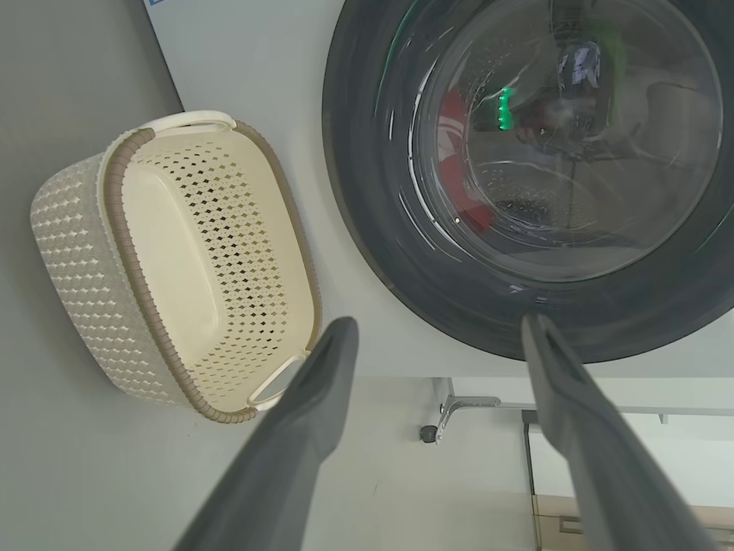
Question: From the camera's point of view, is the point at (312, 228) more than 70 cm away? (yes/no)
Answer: No

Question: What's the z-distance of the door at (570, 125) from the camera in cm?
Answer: 38.5 cm

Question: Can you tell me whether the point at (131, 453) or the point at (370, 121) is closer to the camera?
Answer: The point at (370, 121)

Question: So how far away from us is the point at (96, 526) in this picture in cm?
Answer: 43.1 cm

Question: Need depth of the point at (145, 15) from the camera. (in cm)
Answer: 43.6 cm

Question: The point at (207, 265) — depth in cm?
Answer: 50.4 cm

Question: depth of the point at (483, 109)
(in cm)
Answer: 41.2 cm

